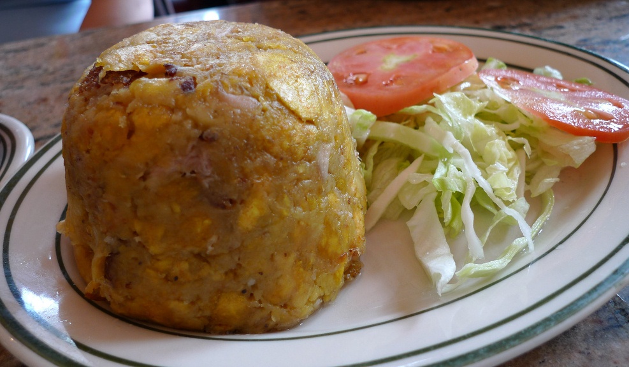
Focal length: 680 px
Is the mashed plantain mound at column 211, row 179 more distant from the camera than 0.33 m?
Nope

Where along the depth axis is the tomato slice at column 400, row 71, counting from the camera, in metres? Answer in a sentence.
The tomato slice at column 400, row 71 sits 0.308 m from the camera.

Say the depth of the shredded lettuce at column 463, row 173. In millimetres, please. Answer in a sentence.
Looking through the camera, the shredded lettuce at column 463, row 173 is about 267 mm away.

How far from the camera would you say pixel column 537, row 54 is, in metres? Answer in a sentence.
In camera coordinates, pixel column 537, row 54 has a depth of 0.333 m.

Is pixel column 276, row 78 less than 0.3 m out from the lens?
Yep

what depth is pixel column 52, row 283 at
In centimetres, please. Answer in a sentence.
Pixel column 52, row 283 is at a depth of 23.1 cm.

